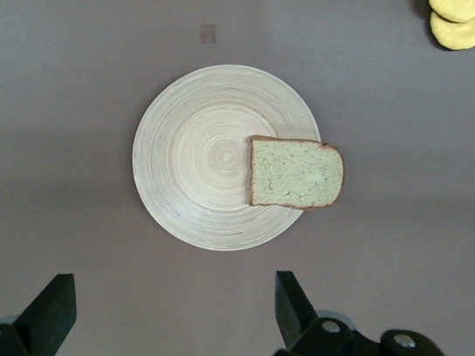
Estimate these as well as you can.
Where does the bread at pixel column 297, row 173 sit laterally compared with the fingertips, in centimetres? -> Right by 16.4 centimetres
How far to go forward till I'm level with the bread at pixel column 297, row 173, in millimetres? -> 365 millimetres
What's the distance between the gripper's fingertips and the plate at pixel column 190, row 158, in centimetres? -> 40.4 centimetres
